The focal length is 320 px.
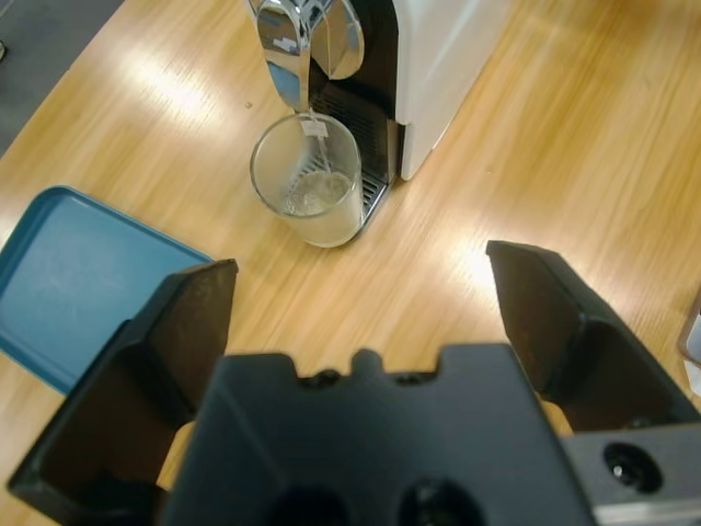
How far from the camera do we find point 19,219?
1.113ft

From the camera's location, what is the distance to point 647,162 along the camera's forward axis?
0.301 m

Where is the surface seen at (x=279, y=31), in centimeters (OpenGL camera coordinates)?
(-3.5, 11.5, -14.7)

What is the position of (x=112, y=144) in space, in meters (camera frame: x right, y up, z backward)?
(-0.264, 0.150, -0.346)

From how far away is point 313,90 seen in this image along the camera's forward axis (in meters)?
0.176

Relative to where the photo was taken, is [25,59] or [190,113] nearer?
[190,113]

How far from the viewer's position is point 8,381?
310mm

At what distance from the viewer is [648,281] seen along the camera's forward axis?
0.930ft

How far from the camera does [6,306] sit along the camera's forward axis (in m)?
0.323

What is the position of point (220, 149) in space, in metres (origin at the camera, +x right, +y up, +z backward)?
(-0.142, 0.139, -0.336)

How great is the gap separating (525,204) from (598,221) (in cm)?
6.6

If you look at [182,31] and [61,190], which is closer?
[61,190]

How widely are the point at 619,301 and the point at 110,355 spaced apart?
0.353 m

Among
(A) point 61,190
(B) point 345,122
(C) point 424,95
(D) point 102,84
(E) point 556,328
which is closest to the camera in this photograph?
(E) point 556,328

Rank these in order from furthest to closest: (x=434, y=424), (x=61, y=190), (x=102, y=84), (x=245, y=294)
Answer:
(x=102, y=84) → (x=61, y=190) → (x=245, y=294) → (x=434, y=424)

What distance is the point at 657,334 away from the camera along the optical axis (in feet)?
0.903

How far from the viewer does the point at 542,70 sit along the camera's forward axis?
0.325m

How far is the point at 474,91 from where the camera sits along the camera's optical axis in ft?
1.072

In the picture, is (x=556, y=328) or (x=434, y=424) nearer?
(x=434, y=424)

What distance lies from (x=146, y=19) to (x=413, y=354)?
0.485 meters

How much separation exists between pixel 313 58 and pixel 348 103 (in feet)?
0.141

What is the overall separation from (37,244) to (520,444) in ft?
1.514

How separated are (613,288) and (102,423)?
35.4 centimetres
